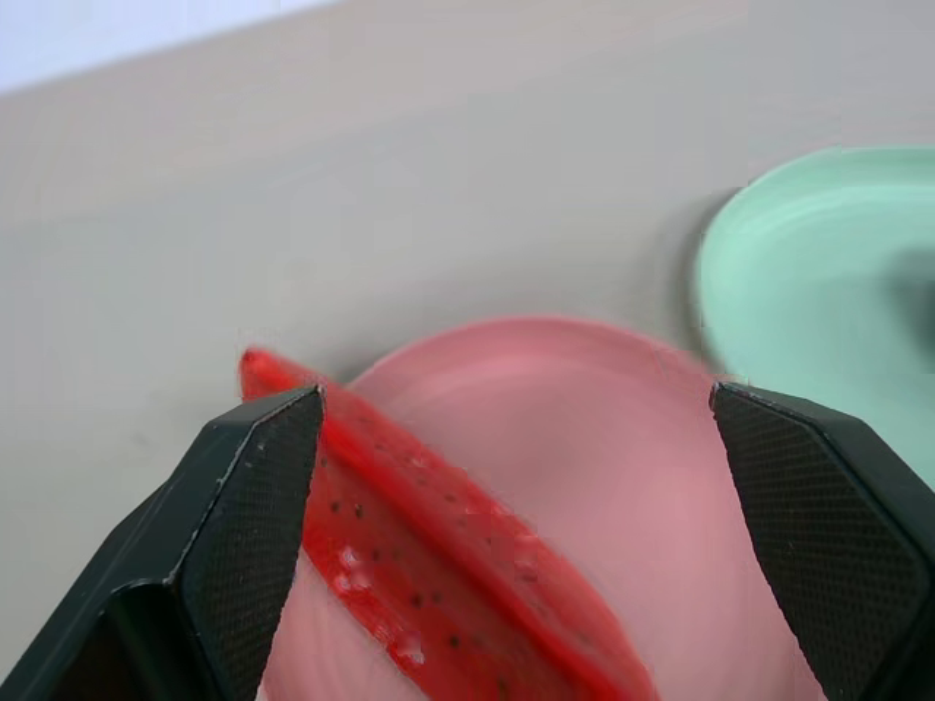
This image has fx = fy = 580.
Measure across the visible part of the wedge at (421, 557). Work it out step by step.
True span: about 6.2 cm
Edges: (359, 622), (484, 491)
Apparent span = sqrt((484 - 359)^2 + (622 - 491)^2) = 181 px
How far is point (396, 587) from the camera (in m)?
0.190
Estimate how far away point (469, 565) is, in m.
0.173
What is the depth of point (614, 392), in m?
0.244
